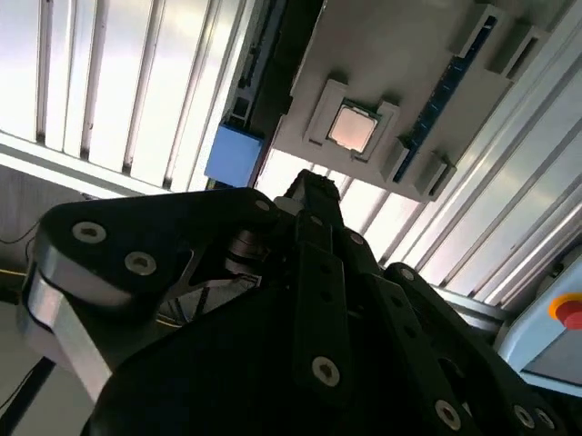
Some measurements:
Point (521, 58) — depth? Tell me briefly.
The depth is 26.1cm.
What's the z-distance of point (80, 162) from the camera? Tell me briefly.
Somewhere near 34.1cm.
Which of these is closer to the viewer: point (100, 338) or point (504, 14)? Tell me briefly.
Point (100, 338) is closest.
